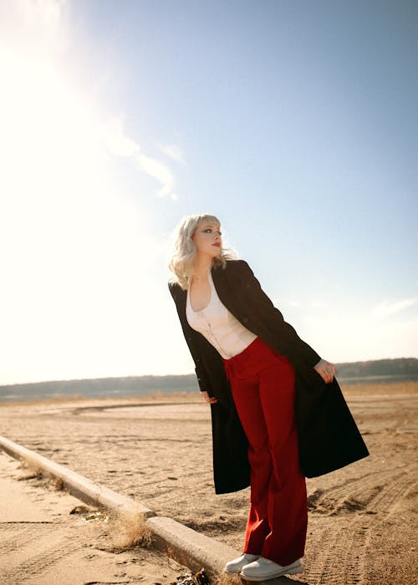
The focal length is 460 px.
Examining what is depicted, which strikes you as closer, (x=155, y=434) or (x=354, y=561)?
(x=354, y=561)

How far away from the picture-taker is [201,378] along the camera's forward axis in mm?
2857

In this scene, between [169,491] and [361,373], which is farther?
[361,373]

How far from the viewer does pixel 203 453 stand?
7328 mm

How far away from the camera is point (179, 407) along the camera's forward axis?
66.8 feet

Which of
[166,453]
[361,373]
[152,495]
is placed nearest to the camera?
[152,495]

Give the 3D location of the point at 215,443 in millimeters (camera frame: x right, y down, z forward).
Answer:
(38, 909, 2783)

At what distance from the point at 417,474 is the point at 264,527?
3.68m

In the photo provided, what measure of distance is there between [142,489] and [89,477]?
853 mm

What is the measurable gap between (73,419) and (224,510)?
12324mm

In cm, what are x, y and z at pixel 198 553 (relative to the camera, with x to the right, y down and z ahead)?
(-6, 147, 259)

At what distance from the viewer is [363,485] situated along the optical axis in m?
4.87

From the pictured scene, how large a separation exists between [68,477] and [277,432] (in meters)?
3.01

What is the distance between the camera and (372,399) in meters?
20.2

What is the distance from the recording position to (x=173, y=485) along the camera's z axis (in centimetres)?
486

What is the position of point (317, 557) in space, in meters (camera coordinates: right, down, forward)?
(0.66, 1.62, 2.82)

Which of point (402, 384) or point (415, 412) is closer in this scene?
point (415, 412)

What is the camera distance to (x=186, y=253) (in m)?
2.66

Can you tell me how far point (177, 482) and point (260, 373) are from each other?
314 centimetres

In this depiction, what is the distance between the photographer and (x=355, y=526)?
3436 mm

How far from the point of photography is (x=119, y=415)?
54.1 ft

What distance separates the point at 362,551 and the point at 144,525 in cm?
140

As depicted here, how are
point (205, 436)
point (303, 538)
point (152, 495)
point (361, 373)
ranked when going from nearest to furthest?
point (303, 538), point (152, 495), point (205, 436), point (361, 373)
